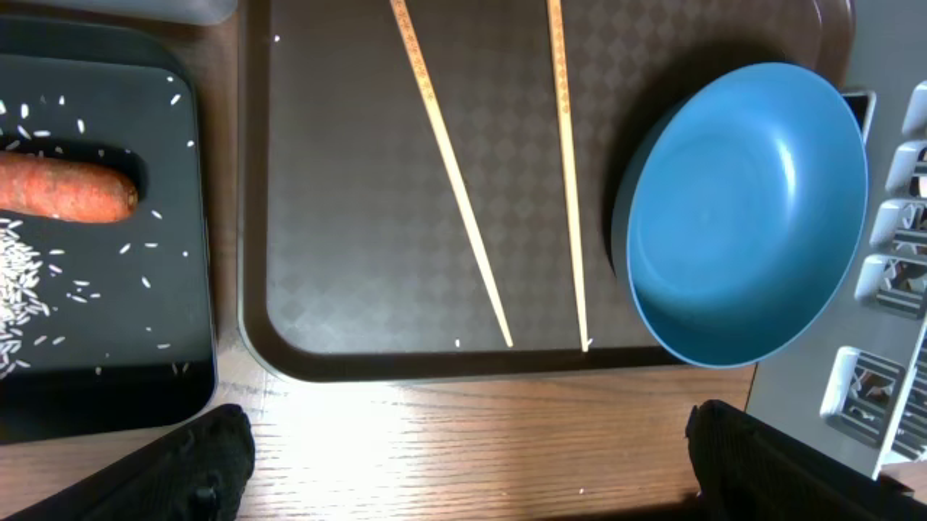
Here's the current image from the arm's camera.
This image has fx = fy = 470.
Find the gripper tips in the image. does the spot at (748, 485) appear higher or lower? Lower.
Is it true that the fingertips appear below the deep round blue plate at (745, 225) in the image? Yes.
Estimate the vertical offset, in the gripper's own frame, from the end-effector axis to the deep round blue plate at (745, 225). 6.2 centimetres down.
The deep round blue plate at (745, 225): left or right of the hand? Right.
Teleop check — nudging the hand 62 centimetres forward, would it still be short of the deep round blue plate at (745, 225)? No.
